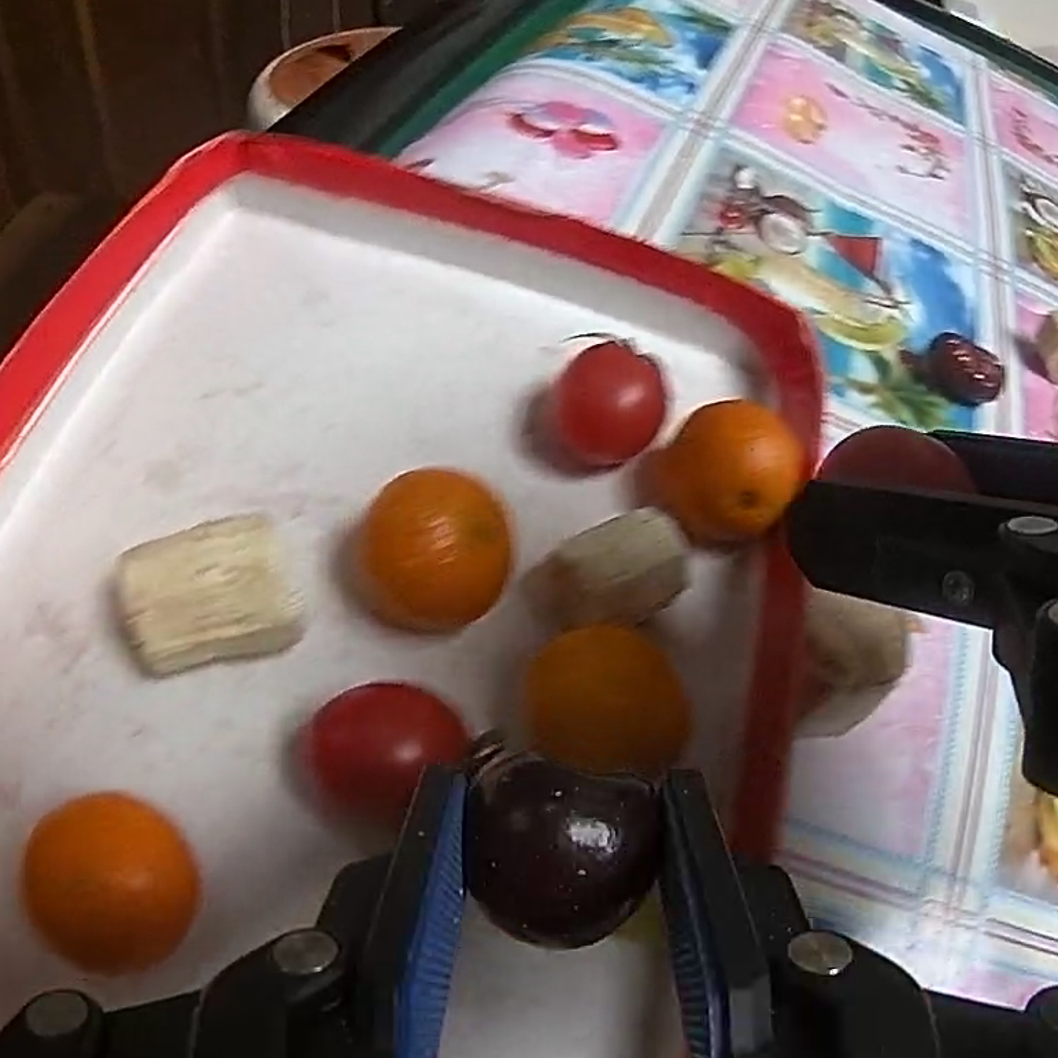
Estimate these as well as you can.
the on-screen vertical direction for getting the dark plum to the oranges is up
Pushing the oranges to the dark plum moves it, in depth from the camera, closer
